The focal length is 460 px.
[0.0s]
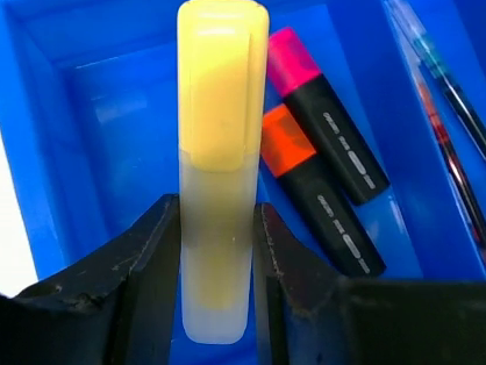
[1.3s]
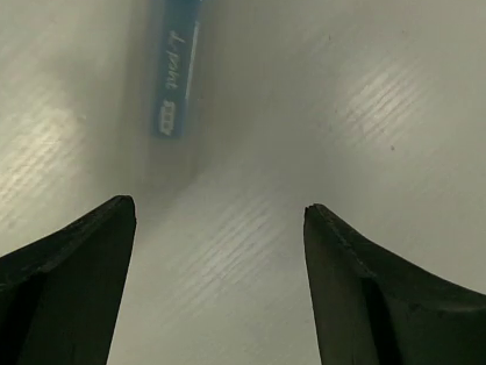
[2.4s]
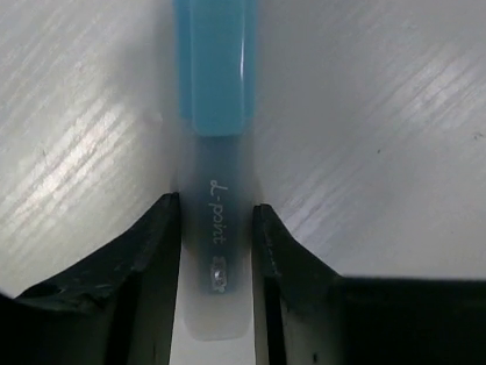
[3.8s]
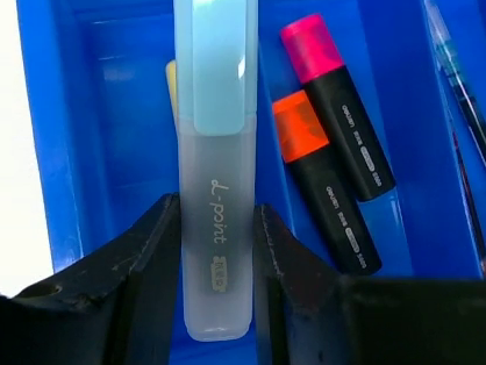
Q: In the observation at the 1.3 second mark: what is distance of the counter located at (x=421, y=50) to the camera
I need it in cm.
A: 20.1
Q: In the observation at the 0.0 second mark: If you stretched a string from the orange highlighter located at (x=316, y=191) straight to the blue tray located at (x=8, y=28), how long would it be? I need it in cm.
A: 16.0
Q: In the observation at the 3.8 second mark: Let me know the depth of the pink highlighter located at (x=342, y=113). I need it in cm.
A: 24.5
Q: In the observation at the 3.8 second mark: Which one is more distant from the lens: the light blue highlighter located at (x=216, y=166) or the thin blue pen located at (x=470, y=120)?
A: thin blue pen
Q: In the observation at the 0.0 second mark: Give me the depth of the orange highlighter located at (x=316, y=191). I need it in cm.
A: 24.1
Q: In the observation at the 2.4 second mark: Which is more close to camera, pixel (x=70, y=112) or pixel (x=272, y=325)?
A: pixel (x=272, y=325)
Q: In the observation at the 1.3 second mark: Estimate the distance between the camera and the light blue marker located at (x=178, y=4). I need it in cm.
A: 16.2
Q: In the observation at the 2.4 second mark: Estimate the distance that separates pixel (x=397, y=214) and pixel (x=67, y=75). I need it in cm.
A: 11.7
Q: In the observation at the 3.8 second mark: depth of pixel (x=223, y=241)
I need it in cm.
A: 14.2
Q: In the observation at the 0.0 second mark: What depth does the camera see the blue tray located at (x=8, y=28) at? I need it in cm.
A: 17.0
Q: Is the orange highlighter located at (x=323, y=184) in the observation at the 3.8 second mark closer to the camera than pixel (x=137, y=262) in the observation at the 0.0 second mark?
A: no
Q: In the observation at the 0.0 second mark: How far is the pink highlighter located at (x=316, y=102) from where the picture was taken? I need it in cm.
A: 24.6
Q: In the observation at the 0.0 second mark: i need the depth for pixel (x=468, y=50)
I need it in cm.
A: 27.9
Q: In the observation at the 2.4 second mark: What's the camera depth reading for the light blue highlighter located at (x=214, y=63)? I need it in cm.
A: 12.4
